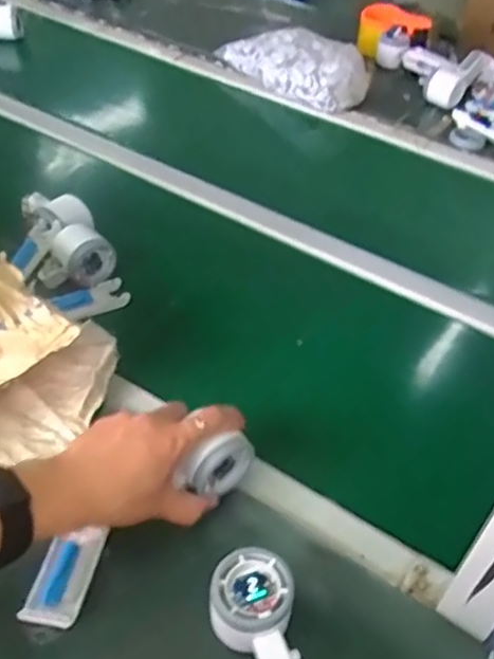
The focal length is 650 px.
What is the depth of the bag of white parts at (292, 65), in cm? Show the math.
Endpoints: (216, 51), (364, 99)
Actual size ≈ 27.9 cm
Size in pixels = √((364 - 216)² + (99 - 51)²) = 156 px
Distance = focal length · actual size / size in pixels = 650 · 27.9 / 156 = 116.2 cm
